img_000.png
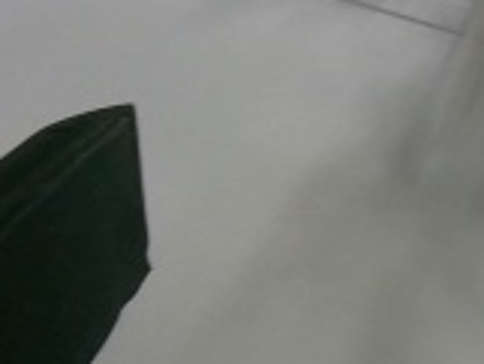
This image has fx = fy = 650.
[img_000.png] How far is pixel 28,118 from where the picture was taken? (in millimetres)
324 mm
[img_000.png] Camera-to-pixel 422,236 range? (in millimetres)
275 mm
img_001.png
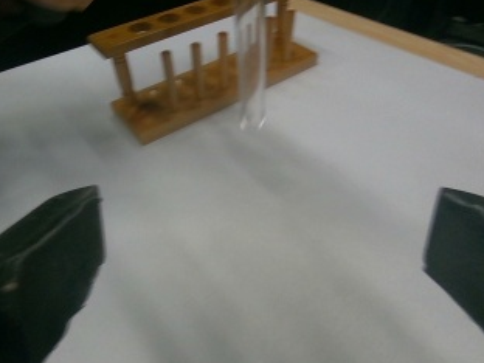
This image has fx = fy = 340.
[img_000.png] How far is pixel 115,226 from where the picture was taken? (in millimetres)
89 mm
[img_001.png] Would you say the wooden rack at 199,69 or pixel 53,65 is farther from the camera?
Pixel 53,65
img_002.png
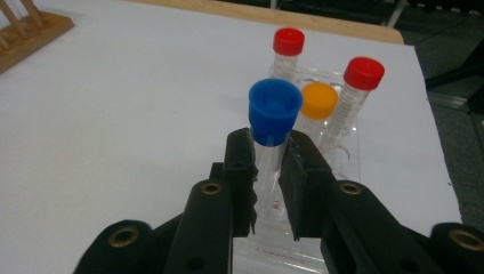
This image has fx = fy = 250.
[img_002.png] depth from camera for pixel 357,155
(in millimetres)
259 mm
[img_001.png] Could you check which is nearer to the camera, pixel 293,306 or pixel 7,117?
Pixel 293,306
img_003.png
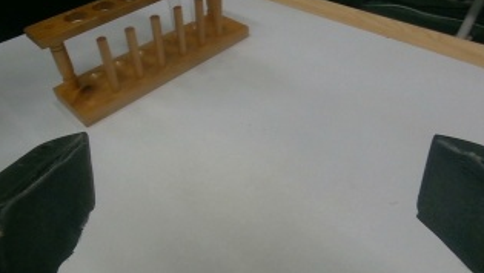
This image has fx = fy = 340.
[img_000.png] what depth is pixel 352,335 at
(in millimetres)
247 mm
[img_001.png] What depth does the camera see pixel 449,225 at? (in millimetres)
81 mm
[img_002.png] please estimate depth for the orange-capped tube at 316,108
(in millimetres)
136 mm
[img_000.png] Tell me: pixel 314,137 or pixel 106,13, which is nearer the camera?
Pixel 314,137
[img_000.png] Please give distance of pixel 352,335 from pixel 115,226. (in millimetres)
176 mm
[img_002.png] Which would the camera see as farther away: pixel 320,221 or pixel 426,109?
Pixel 426,109
